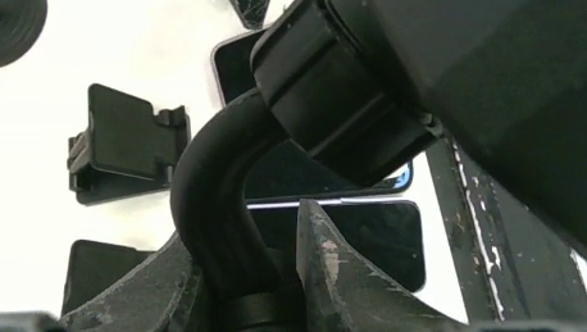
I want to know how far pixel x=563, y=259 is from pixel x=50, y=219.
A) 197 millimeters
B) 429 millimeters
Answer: B
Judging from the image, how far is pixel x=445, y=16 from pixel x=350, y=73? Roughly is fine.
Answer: 18 millimeters
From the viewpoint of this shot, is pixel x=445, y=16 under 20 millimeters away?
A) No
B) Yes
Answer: A
